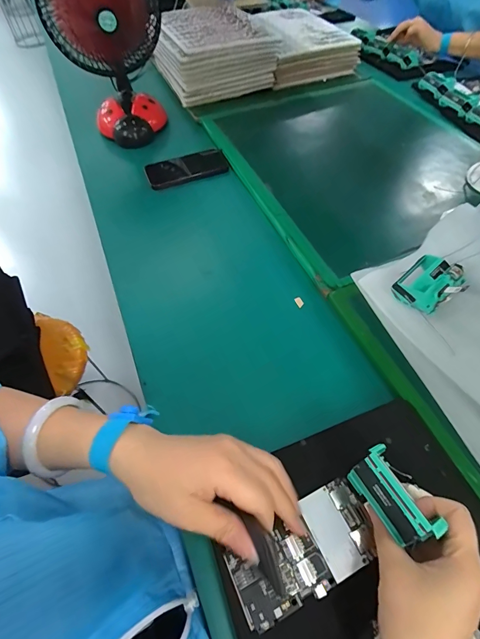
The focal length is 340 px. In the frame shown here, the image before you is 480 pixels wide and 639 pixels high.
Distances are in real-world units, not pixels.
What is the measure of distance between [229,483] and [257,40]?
32.75 inches

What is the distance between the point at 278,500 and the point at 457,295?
32.4cm

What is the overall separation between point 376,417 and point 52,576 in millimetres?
309

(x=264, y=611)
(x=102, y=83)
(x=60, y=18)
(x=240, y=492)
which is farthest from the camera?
(x=102, y=83)

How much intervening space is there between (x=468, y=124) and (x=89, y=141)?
76.4 centimetres

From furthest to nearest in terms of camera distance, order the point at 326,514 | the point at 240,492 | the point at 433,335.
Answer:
1. the point at 433,335
2. the point at 326,514
3. the point at 240,492

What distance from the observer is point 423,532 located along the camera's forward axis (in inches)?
9.45

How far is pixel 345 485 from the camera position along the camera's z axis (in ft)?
1.080

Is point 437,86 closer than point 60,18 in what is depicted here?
No

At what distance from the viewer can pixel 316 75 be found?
0.801 metres

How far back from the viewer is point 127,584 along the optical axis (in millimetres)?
245

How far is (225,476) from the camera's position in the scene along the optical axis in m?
0.246

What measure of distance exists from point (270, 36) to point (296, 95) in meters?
0.122

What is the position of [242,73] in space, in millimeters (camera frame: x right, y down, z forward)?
(6, -529, 732)

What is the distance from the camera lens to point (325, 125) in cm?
81.5

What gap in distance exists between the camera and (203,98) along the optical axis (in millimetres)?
751

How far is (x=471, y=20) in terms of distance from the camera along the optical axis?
78.8 cm

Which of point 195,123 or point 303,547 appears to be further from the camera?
point 195,123

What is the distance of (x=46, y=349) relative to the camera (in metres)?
0.831

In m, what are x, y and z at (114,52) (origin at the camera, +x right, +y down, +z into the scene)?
(-0.235, -0.505, 0.651)

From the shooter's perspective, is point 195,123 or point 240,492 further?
point 195,123

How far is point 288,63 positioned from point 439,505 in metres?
0.875

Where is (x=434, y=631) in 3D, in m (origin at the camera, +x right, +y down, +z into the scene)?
(0.123, 0.196, 0.216)
